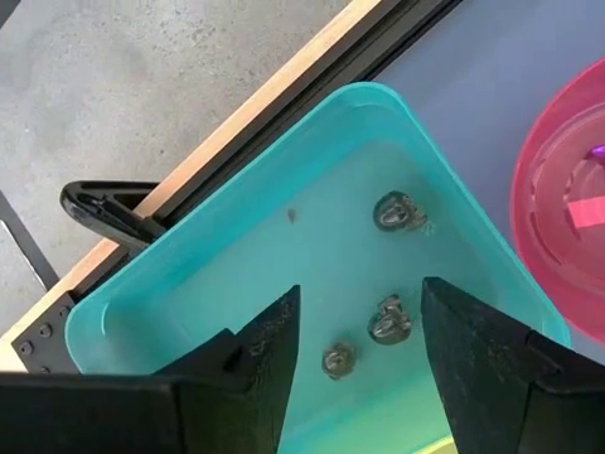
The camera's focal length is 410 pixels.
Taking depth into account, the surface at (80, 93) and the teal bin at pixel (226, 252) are 126.9cm apart.
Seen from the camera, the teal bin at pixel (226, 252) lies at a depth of 23.2cm.
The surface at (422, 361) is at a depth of 20.9cm.
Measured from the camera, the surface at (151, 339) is 23.6cm away.
